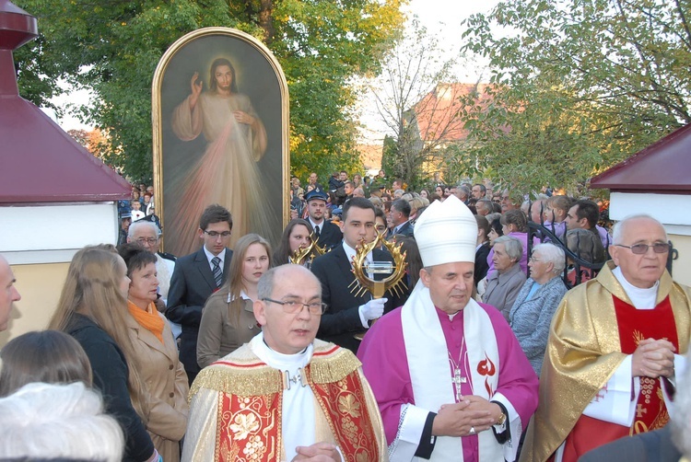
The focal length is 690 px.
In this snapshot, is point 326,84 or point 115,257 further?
point 326,84

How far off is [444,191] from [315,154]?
5468 mm

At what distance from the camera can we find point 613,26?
24.6 ft

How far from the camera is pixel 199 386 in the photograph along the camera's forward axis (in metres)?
3.15

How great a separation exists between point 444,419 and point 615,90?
5.58m

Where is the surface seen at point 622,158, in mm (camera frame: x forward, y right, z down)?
(7656, 3058, -799)

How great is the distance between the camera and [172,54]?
912cm

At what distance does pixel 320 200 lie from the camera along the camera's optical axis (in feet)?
29.9

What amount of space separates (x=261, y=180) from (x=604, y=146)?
4548mm

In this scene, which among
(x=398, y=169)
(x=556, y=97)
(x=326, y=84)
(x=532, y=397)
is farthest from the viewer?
(x=398, y=169)

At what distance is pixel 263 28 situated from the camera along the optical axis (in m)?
18.7

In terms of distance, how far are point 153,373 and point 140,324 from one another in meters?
0.33

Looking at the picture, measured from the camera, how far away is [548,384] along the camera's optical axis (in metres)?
4.10

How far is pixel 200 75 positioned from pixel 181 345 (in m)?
4.83

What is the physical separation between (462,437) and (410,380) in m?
0.41

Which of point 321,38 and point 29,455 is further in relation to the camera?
point 321,38

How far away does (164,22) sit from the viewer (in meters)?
16.5

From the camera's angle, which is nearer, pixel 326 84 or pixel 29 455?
pixel 29 455

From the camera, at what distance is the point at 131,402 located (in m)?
3.39

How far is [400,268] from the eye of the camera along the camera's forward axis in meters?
4.66

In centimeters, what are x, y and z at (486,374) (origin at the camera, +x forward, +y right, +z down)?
(380, 77, 79)

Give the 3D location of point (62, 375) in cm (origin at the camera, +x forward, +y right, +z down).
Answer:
(259, -106, 54)

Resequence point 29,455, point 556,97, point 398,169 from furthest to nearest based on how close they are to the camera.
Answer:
point 398,169
point 556,97
point 29,455
